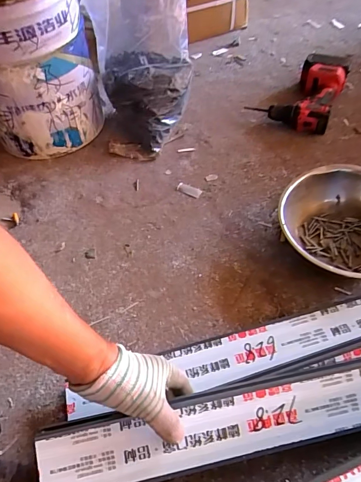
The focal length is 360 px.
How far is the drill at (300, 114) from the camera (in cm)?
91.5
